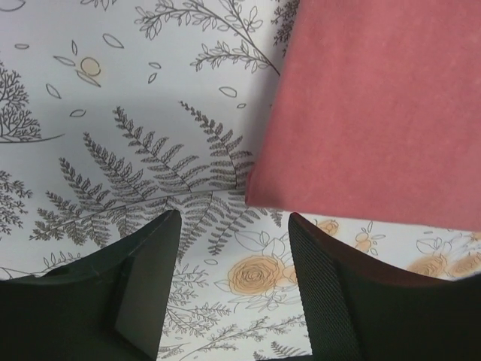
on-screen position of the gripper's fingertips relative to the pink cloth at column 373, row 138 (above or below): below
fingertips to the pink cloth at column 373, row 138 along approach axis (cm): 3.6
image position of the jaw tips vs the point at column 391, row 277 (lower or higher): higher
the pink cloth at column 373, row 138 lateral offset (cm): 7.4 right
